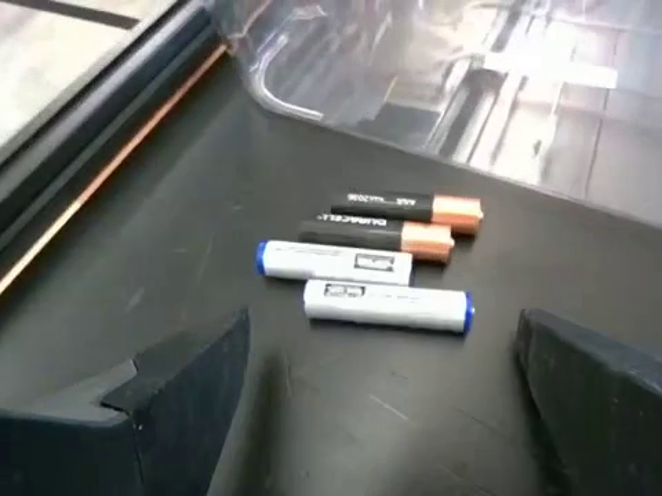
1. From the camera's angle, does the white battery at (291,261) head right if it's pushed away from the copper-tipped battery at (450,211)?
no
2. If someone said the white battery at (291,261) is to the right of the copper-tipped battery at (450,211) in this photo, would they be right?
no
